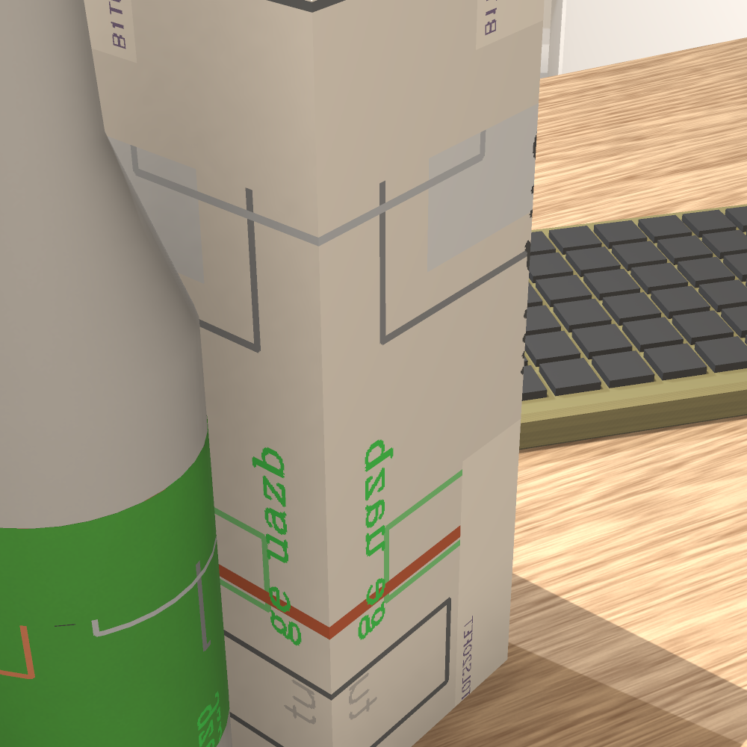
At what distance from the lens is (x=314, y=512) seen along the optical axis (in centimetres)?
31.1

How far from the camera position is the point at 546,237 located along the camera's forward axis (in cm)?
58.2

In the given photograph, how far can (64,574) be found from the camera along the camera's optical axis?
27.3 cm

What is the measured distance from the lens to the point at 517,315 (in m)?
0.34

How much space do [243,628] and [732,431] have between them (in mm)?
215

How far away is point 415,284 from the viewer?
30.6cm

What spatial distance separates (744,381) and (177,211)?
25.9 centimetres

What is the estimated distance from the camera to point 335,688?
336mm

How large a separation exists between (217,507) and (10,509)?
76mm

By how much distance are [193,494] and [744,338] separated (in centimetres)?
28.9

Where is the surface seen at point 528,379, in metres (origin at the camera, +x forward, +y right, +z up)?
(0.493, 0.051, -0.002)

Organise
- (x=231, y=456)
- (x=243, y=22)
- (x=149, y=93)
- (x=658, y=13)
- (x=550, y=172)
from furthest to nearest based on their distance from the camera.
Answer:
(x=658, y=13) → (x=550, y=172) → (x=231, y=456) → (x=149, y=93) → (x=243, y=22)

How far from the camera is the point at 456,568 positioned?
1.188 ft

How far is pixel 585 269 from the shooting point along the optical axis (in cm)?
56.0

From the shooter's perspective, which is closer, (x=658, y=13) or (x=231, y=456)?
(x=231, y=456)

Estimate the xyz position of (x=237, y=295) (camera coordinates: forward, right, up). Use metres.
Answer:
(0.298, -0.027, 0.016)

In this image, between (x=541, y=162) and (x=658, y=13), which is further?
(x=658, y=13)

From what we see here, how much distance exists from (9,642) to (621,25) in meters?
1.38

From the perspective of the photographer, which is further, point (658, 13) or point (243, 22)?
point (658, 13)

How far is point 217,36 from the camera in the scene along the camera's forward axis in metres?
0.27

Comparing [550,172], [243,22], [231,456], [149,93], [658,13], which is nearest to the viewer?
[243,22]

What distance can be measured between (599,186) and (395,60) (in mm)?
401

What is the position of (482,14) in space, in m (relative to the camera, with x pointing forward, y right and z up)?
(0.291, 0.021, 0.070)
